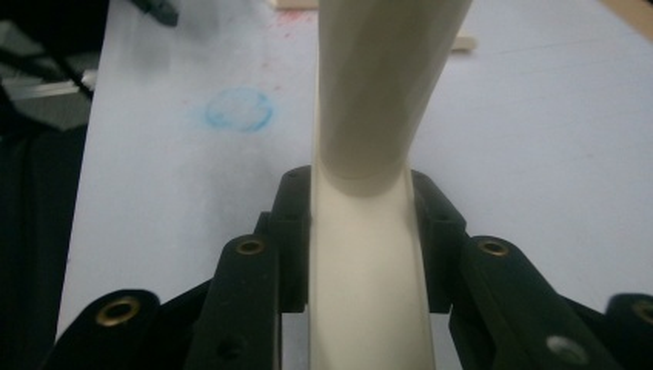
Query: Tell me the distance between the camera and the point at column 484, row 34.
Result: Around 12.3 in
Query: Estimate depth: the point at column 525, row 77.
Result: Around 11.1 in
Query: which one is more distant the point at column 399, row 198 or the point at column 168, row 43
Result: The point at column 168, row 43
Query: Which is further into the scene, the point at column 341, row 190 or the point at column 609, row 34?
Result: The point at column 609, row 34
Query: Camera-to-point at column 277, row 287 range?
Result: Around 2.4 in
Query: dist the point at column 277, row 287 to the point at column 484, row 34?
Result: Around 13.2 in
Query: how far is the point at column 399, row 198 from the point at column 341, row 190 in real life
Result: Around 0.6 in
